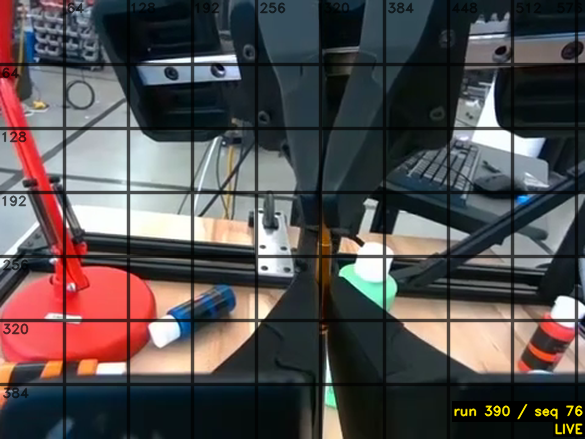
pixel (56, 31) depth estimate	499.0 cm
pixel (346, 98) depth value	10.2 cm
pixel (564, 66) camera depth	13.9 cm
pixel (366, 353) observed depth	6.6 cm
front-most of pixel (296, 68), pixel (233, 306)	Pixel (296, 68)
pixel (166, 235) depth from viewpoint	58.9 cm
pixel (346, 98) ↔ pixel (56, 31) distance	623.9 cm
